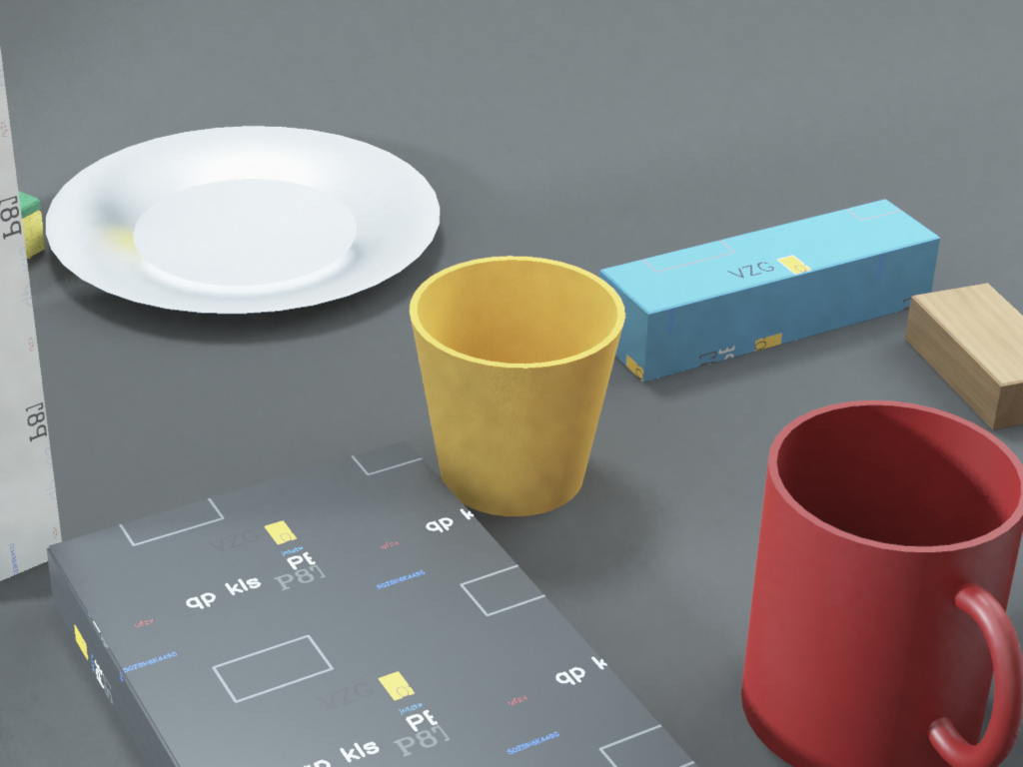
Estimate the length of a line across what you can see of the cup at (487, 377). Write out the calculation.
Actual size ≈ 7.9 cm
Opposite edges: (419, 360), (601, 407)
Size in the image = √((601 - 419)² + (407 - 360)²) = 188 px
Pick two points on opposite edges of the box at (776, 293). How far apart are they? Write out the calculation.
Actual size ≈ 5.8 cm
Opposite edges: (761, 231), (789, 342)
Size in the image = √((789 - 761)² + (342 - 231)²) = 114 px
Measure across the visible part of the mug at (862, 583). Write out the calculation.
Actual size ≈ 9.0 cm
Opposite edges: (754, 583), (1011, 583)
Size in the image = 1011 - 754 = 257 px
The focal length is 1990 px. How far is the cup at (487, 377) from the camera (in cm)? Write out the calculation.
Distance = focal length × actual size / size in the image = 1990 × 7.9 / 188 = 83.6 cm
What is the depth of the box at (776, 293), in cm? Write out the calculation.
Distance = focal length × actual size / size in the image = 1990 × 5.8 / 114 = 101.2 cm
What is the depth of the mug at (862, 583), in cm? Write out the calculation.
Distance = focal length × actual size / size in the image = 1990 × 9.0 / 257 = 69.7 cm
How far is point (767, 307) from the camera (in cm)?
95.7
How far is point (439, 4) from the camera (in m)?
1.323
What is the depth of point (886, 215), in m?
1.008
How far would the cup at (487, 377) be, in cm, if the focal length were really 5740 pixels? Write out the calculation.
Distance = focal length × actual size / size in the image = 5740 × 7.9 / 188 = 241.2 cm
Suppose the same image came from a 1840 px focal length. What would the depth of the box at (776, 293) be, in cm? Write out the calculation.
Distance = focal length × actual size / size in the image = 1840 × 5.8 / 114 = 93.6 cm
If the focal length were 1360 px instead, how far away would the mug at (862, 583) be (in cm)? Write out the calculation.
Distance = focal length × actual size / size in the image = 1360 × 9.0 / 257 = 47.6 cm
